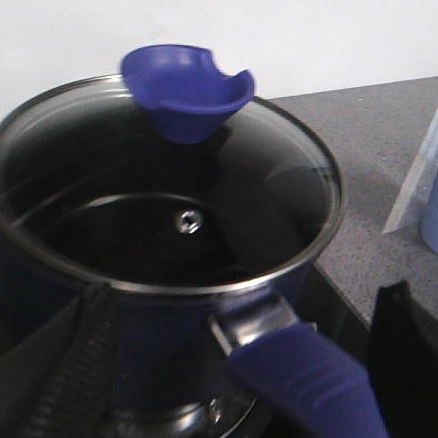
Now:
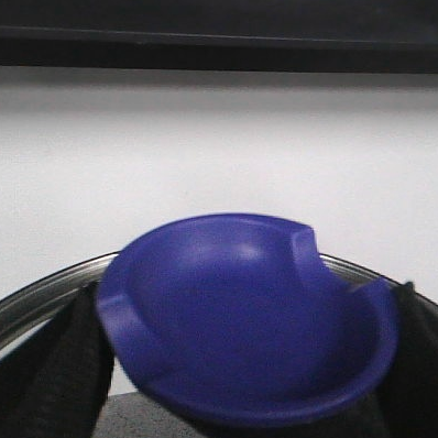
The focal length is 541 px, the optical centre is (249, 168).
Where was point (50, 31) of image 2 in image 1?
out of view
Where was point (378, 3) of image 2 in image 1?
out of view
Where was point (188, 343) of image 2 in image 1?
moved
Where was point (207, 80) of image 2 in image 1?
out of view
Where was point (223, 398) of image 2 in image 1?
on the gripper
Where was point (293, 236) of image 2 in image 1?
moved
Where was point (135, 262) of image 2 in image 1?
on the gripper
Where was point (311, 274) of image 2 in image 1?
moved
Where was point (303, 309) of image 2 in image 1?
moved
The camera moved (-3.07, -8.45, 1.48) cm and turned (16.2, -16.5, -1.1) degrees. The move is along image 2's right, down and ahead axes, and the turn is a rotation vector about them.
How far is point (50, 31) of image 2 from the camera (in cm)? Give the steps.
In image 1: out of view, so can't triangulate
Estimated depth ≈ 30.5 cm
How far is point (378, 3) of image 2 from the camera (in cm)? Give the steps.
In image 1: out of view, so can't triangulate
Estimated depth ≈ 37.8 cm
